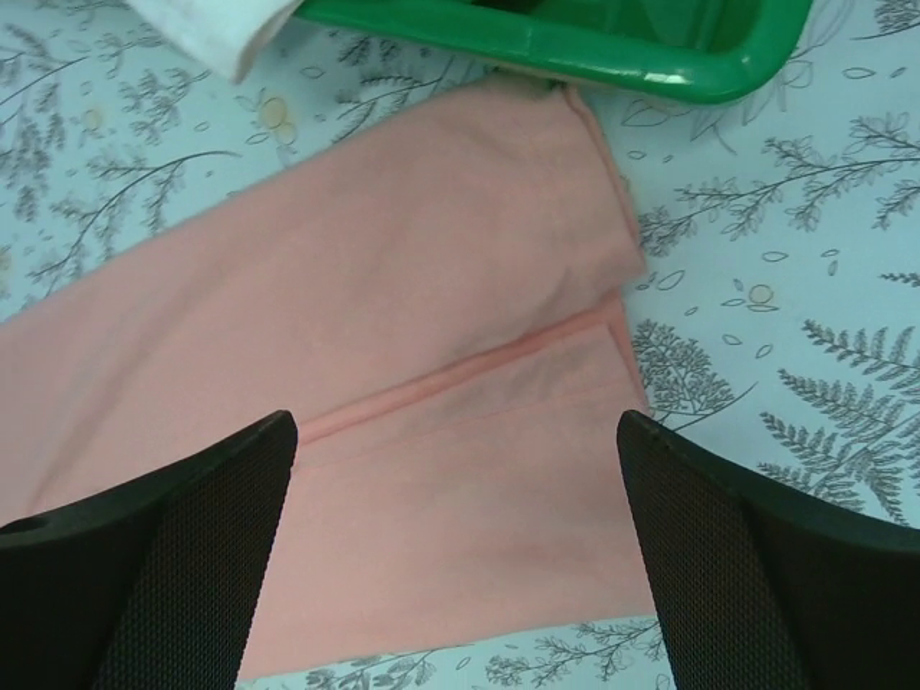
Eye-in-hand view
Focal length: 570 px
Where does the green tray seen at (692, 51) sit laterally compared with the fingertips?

Right by 5.9 cm.

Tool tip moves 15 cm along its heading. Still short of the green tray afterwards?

No.

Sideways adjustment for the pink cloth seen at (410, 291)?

Left by 2.0 cm.

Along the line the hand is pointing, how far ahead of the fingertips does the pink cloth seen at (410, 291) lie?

~9.0 cm.

